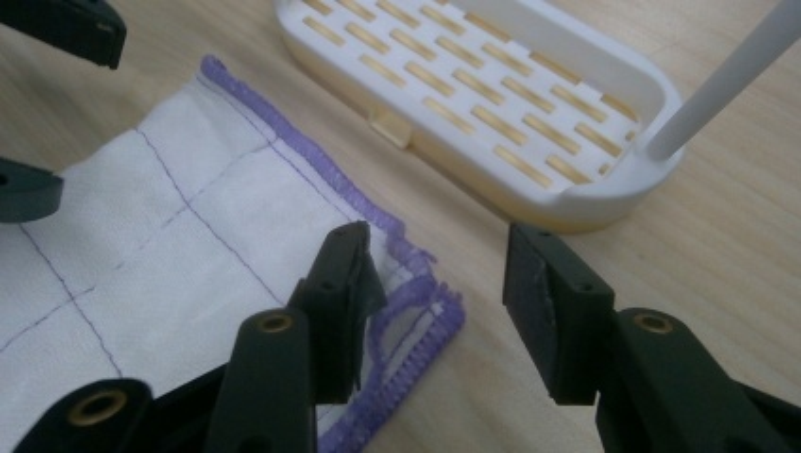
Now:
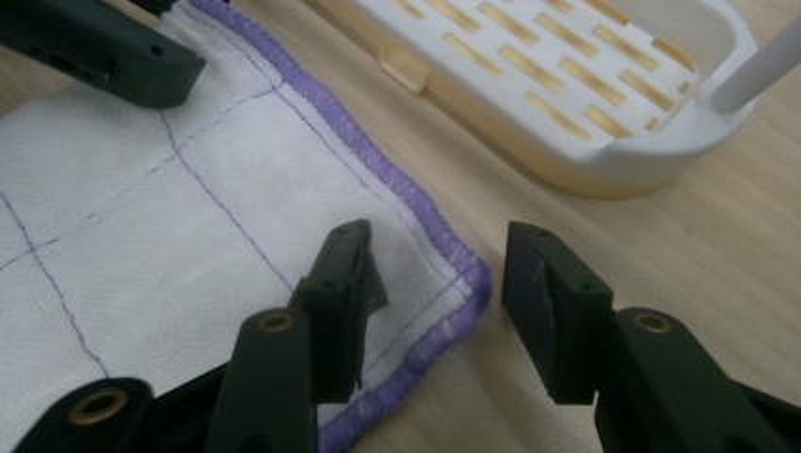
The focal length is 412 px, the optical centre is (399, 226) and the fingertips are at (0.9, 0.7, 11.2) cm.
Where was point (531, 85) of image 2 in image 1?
[500, 140]
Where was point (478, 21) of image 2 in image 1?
[453, 86]
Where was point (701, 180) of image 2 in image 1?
[652, 213]
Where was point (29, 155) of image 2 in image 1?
[64, 217]
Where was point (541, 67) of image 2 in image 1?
[508, 123]
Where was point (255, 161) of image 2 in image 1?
[257, 207]
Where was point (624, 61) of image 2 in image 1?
[578, 115]
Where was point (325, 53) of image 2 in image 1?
[322, 116]
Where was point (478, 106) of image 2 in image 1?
[456, 159]
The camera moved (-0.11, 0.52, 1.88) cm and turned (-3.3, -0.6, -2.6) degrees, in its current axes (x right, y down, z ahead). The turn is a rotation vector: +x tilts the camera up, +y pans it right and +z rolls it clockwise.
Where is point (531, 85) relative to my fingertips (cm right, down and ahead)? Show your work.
In image 1: (500, 140)
Lens distortion: small
With the camera's turn undone = (500, 140) rotated by (3.3, 0.6, 2.6) degrees = (510, 120)
Parallax in y = 120 − 85 = 35 px
Pixels from centre = 120 − 226 = -106 px
Depth = (focal length × move down − pixels from centre × move ahead) / parallax = (412 × 0.52 − (-106) × 1.88) / 35 = (214.24 − (-199.28)) / 35 = 413.52 / 35 = 11.8 cm
Right of the camera = (x − centre x) × depth / focal length = (531 − 399) × 11.8 / 412 = 3.8 cm
Down from the camera = (y − centre y) × depth / focal length = (85 − 226) × 11.8 / 412 = -4.0 cm
From the fingertips = (right, down, depth) − fingertips = (3.8, -4.0, 11.8) − (0.9, 0.7, 11.2) = (2.9, -4.7, 0.6) cm
Would the fingertips close on that exact spot? no
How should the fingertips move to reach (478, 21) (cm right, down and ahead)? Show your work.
In image 1: (453, 86)
Lens distortion: small
With the camera's turn undone = (453, 86) rotated by (3.3, 0.6, 2.6) degrees = (466, 62)
Parallax in y = 62 − 21 = 41 px
Pixels from centre = 62 − 226 = -164 px
Depth = (focal length × move down − pixels from centre × move ahead) / parallax = (412 × 0.52 − (-164) × 1.88) / 41 = (214.24 − (-308.32)) / 41 = 522.56 / 41 = 12.7 cm
Right of the camera = (x − centre x) × depth / focal length = (478 − 399) × 12.7 / 412 = 2.4 cm
Down from the camera = (y − centre y) × depth / focal length = (21 − 226) × 12.7 / 412 = -6.3 cm
From the fingertips = (right, down, depth) − fingertips = (2.4, -6.3, 12.7) − (0.9, 0.7, 11.2) = (1.5, -7.0, 1.5) cm
Would the fingertips close on that exact spot? no
